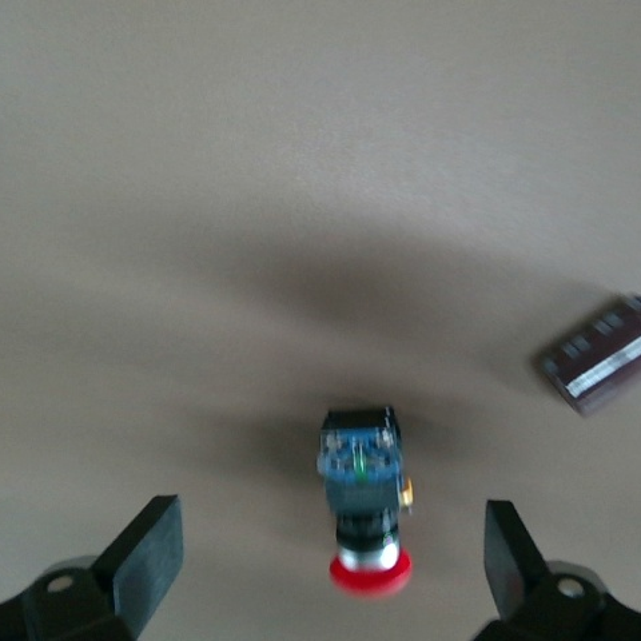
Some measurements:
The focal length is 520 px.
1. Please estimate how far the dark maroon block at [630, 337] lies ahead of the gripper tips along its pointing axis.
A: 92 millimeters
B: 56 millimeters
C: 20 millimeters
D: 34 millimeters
B
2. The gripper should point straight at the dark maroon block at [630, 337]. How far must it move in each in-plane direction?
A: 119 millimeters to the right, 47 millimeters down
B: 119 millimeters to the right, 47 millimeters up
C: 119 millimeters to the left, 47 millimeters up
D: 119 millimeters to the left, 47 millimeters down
B
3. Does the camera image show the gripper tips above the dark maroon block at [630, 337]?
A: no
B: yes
A
